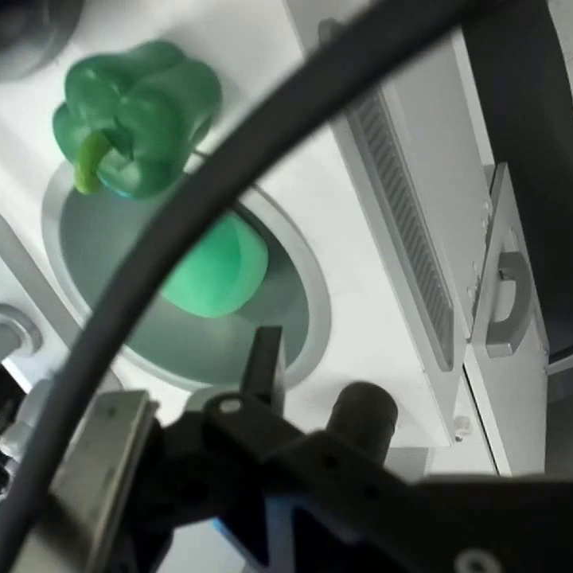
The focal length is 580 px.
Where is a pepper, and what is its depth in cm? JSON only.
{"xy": [150, 111], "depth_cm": 19.5}
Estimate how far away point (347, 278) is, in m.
0.27
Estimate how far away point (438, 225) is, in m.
0.34
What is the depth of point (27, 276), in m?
0.33
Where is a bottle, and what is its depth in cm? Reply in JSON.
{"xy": [364, 419], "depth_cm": 29.2}
